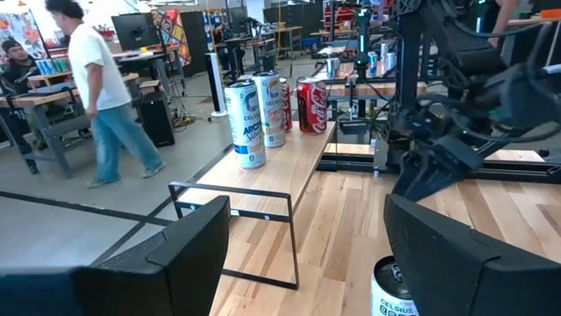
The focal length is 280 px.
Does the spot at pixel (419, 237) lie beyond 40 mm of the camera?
yes

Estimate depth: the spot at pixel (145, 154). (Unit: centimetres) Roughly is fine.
around 276 cm

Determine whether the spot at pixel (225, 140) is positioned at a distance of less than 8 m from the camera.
yes

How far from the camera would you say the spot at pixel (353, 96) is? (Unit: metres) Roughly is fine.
around 1.75 m

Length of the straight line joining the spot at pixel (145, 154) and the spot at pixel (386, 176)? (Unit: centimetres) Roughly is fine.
around 259 cm

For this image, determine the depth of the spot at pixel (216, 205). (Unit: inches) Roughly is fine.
around 4 in

